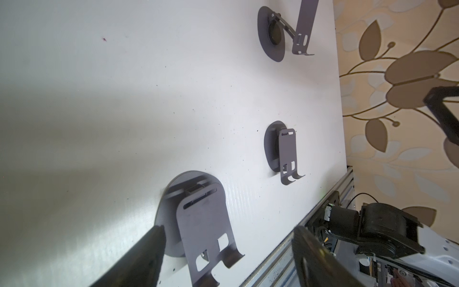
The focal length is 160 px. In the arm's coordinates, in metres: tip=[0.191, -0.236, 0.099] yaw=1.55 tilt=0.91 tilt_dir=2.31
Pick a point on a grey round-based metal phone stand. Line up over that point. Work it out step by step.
Grey round-based metal phone stand: pixel (279, 135)
Where the gripper would land: (178, 209)
Offset right in the picture: about 0.166 m
Offset up in the picture: about 0.077 m
Picture right, in the arm's axes = (cos(yaw), sin(yaw)) = (cos(1.55), sin(1.55)) = (0.021, 1.000)
Picture up, in the arm's axes = (-sin(yaw), cos(yaw)) = (-1.000, 0.021)
Move = offset right * picture right + offset up * picture up = 0.166 * (0.021, 1.000) + 0.077 * (-1.000, 0.021) = (-0.074, 0.168) m
Target = tip + move = (0.191, -0.236) + (-0.074, 0.168) = (0.117, -0.068) m
Length of the move = sqrt((-0.074)^2 + 0.168^2) = 0.184 m
Lined up before the move (within 0.02 m)? 0.184 >= 0.02, so no
